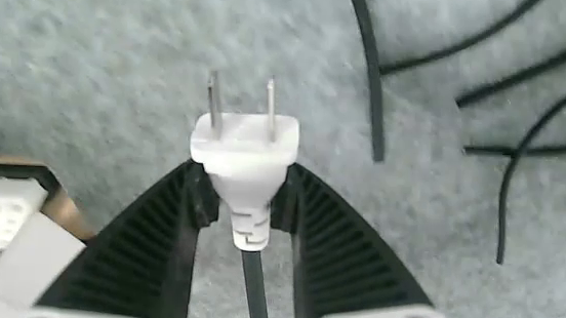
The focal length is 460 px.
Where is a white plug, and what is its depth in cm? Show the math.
Pixel: (244, 146)
Opposite edges: (191, 143), (285, 174)
Size in the image = √((285 - 191)² + (174 - 143)²) = 99 px
Physical size ≈ 2.4 cm
Depth = focal length · physical size / size in the image = 460 · 2.4 / 99 = 11.2 cm
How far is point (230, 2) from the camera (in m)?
0.196
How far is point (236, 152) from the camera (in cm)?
10.9
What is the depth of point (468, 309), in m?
0.279
